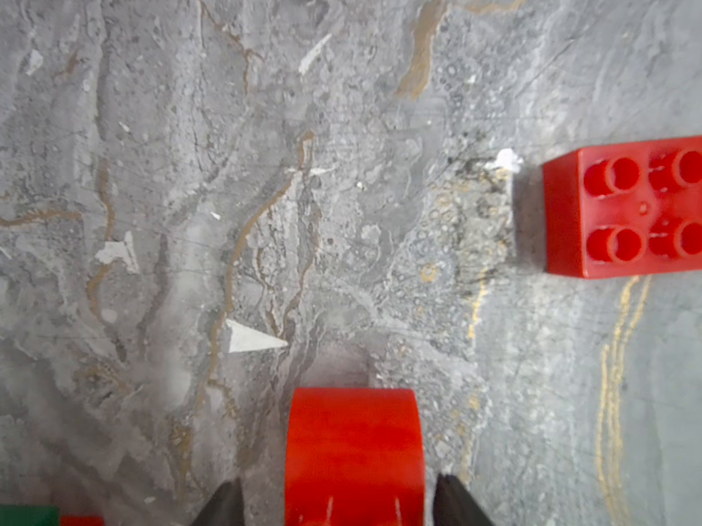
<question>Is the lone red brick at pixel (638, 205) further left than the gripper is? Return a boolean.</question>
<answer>False</answer>
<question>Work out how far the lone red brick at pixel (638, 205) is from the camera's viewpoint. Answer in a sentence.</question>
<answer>From the lens, the lone red brick at pixel (638, 205) is about 10.1 cm away.</answer>
